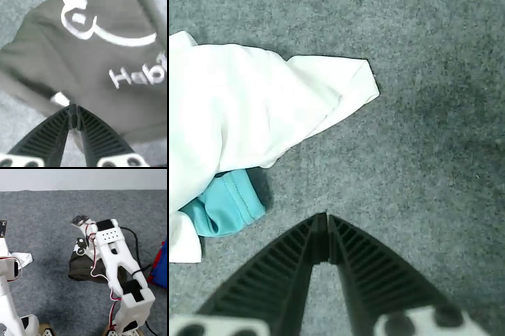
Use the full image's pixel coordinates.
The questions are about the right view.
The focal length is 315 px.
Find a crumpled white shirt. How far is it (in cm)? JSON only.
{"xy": [222, 119], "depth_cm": 22.6}
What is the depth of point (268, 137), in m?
0.23
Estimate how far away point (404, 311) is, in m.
0.08
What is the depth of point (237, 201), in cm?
24.1
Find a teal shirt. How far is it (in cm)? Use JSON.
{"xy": [224, 212], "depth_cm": 24.5}
